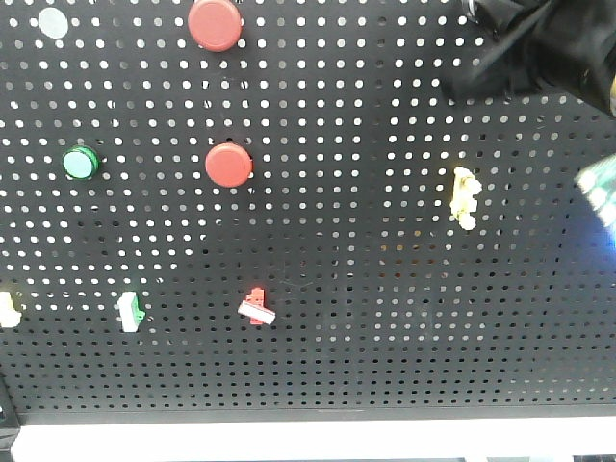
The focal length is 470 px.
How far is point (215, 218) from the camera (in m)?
0.442
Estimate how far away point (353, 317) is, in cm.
49.8
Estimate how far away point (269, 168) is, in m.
0.424
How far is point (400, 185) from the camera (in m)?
0.432
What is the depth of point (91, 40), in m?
0.372
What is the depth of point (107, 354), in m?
0.516
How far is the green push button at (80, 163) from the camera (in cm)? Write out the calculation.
Real size ≈ 2.7 cm
Endpoints: (80, 147), (80, 179)
Size in pixels = 179 - 147 = 32 px
Depth = focal length × real size / size in pixels = 470 × 2.7 / 32 = 39.7 cm
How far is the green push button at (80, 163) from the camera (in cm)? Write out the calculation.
Real size ≈ 3.4 cm
Endpoints: (61, 163), (99, 163)
Size in pixels = 99 - 61 = 38 px
Depth = focal length × real size / size in pixels = 470 × 3.4 / 38 = 42.1 cm
